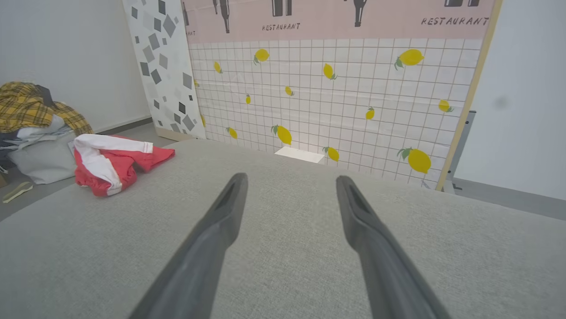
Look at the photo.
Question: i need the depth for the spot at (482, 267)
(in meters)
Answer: It's 0.248 m away.

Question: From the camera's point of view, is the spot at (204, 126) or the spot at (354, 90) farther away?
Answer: The spot at (204, 126) is more distant.

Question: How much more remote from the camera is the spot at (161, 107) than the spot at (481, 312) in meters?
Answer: by 1.326 m

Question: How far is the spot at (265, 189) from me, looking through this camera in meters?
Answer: 0.398 m or so.

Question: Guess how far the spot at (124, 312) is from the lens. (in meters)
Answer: Looks like 0.228 m.

